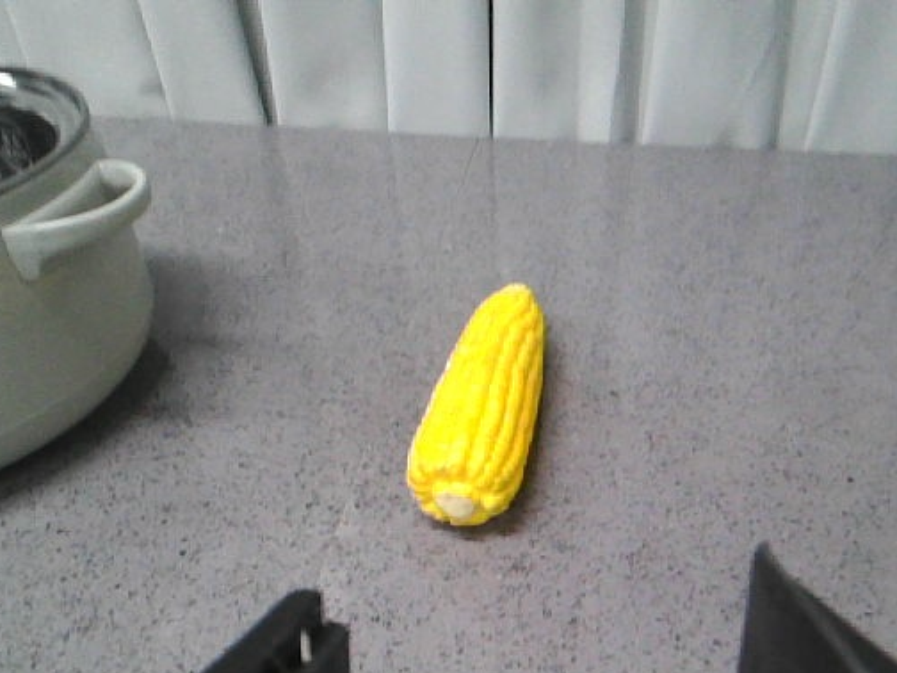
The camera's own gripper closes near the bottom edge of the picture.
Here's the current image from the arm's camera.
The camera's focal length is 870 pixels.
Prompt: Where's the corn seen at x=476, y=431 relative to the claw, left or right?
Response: Left for the corn seen at x=476, y=431.

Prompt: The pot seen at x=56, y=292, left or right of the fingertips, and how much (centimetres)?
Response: Should be 20.8 centimetres to the left.

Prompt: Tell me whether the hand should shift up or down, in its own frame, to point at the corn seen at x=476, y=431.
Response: Move the gripper down.

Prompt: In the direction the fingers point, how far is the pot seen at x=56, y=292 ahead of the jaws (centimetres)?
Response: 27.8 centimetres forward.

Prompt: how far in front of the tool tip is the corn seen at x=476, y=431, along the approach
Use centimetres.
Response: I'd say 25.6 centimetres.

